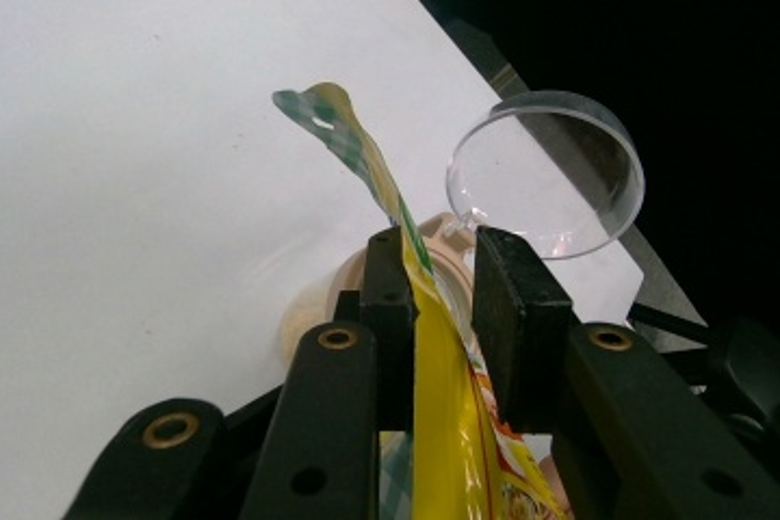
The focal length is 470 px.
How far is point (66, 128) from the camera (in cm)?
24.7
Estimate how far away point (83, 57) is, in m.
0.262
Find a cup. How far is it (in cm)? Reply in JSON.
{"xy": [551, 172], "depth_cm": 20.8}
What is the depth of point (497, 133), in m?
0.195
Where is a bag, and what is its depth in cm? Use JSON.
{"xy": [447, 432], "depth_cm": 7.6}
